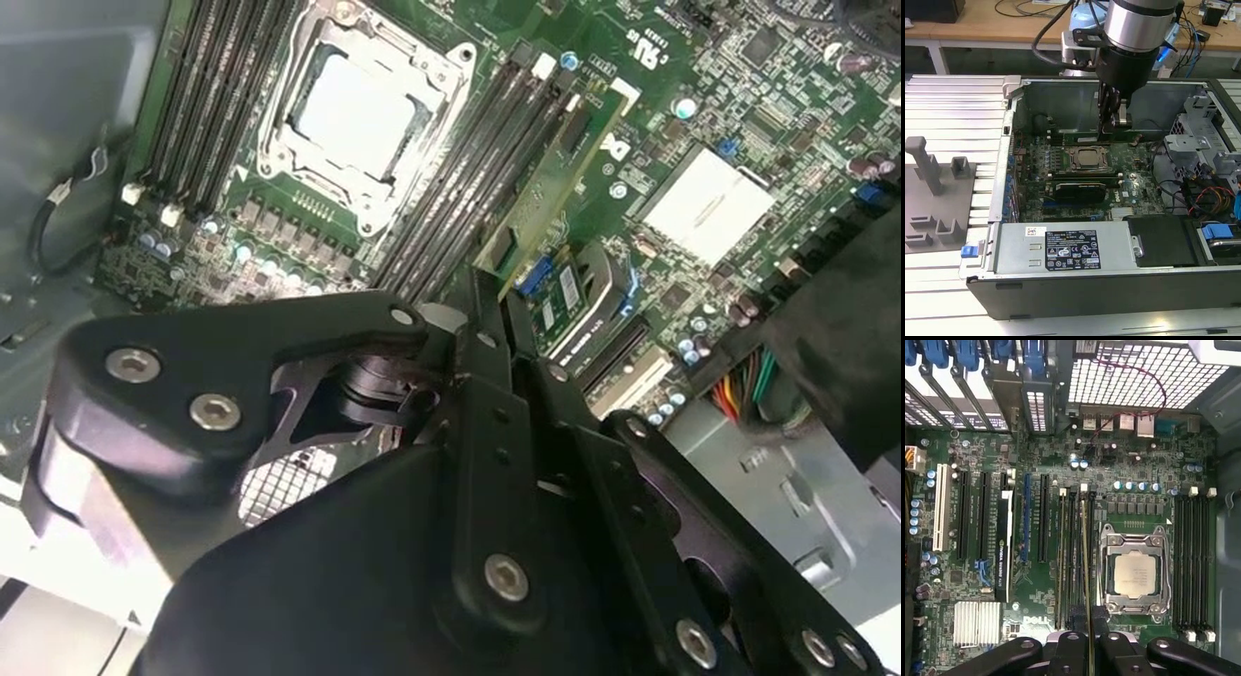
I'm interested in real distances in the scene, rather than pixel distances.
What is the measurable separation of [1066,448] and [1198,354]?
158 mm

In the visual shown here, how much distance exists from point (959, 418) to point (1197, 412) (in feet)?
0.75

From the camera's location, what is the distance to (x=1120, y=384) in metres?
0.22

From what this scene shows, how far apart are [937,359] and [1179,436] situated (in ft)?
0.78

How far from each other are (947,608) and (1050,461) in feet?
0.60

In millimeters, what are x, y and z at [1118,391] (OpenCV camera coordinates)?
(39, -99, 235)

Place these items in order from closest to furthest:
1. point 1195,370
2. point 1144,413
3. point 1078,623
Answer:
point 1078,623, point 1195,370, point 1144,413

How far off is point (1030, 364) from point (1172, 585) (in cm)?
24.8

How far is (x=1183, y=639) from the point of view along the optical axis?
0.28 metres

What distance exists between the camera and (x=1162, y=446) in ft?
0.99

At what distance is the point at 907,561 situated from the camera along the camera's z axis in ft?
0.83

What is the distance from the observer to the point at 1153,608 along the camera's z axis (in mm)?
286

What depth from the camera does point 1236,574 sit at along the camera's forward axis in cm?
26.9

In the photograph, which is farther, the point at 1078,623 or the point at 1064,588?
the point at 1064,588

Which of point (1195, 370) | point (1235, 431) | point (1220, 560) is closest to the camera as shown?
point (1195, 370)

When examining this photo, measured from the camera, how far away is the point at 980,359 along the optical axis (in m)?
0.18

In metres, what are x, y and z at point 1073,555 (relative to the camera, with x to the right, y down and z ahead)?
(0.000, 0.049, 0.288)

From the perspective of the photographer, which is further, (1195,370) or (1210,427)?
(1210,427)

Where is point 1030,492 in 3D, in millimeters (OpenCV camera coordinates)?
(-44, -16, 290)

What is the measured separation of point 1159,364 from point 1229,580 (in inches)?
8.54

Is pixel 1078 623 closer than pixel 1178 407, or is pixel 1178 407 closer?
pixel 1078 623

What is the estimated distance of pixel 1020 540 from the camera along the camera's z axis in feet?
0.81

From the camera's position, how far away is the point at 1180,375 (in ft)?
0.68
